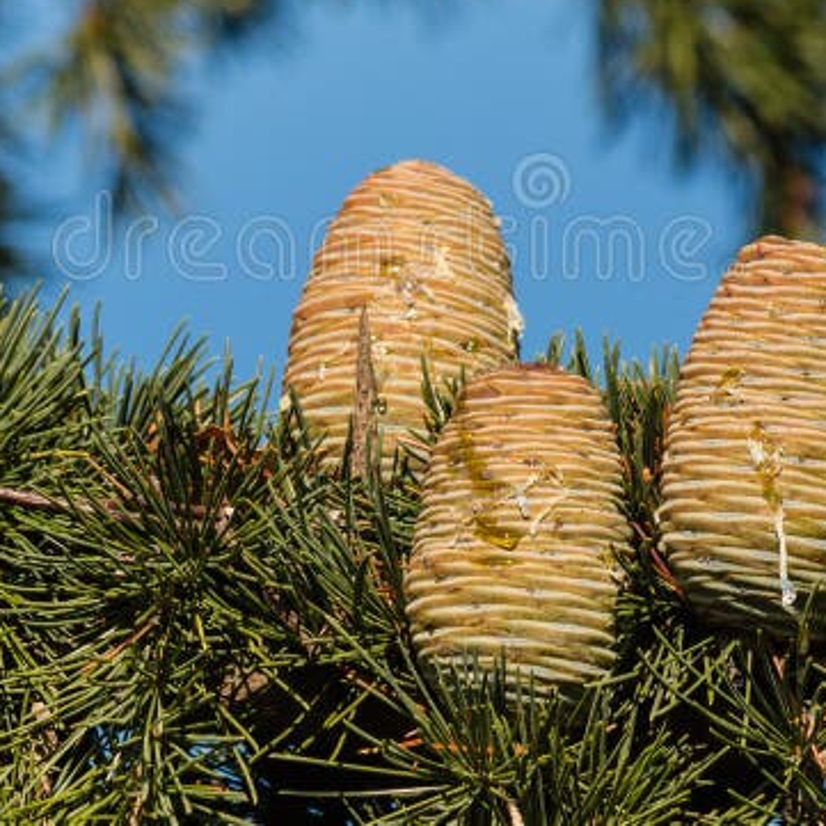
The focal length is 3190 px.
Q: How far from the camera would you say the brown twig @ (14, 495) is? Report lengths in centimeters.
A: 72.0 centimetres
Q: Tell me the distance from the viewpoint to the upright cone @ (774, 438). Report lengths in centimeters.
A: 67.8 centimetres
